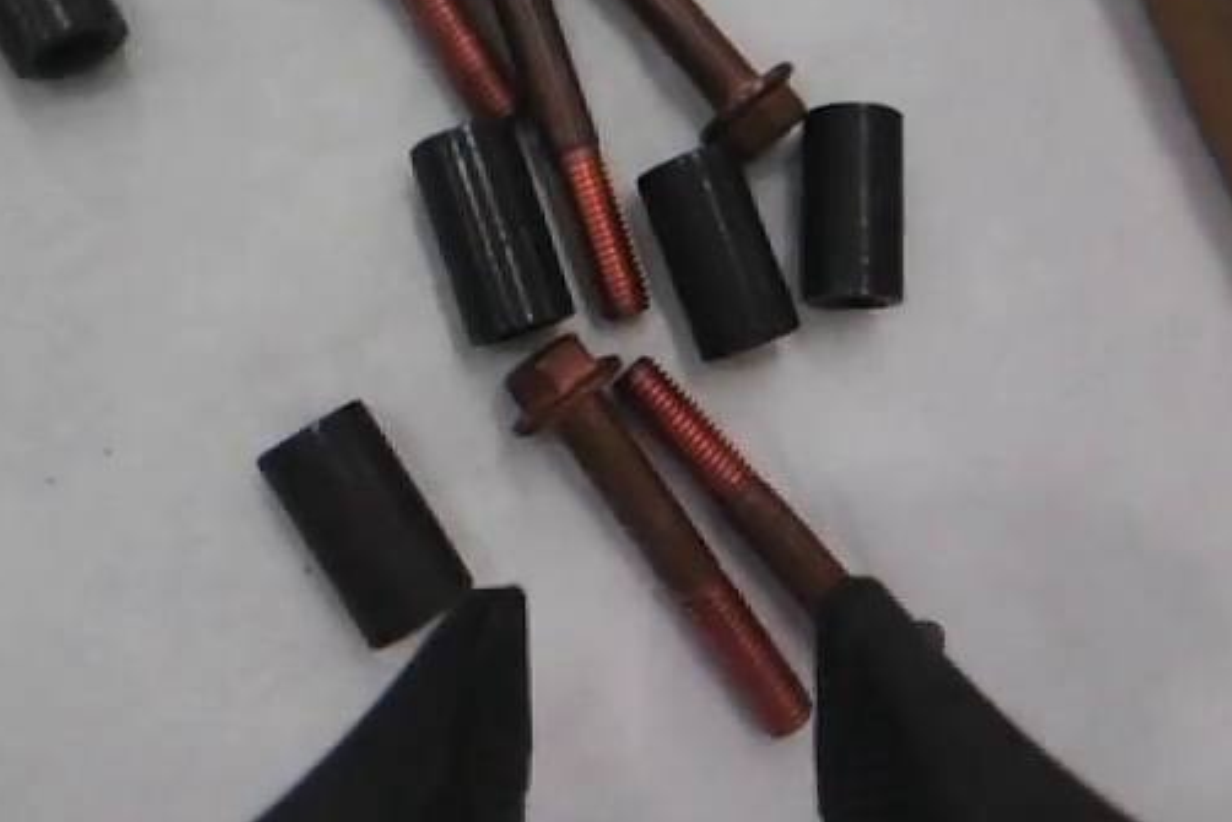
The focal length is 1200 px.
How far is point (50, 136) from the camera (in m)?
0.192
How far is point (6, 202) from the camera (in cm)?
18.9
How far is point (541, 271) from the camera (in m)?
0.191
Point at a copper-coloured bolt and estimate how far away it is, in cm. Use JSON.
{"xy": [791, 550], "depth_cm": 19.9}
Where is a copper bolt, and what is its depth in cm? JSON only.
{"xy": [558, 388], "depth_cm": 18.7}
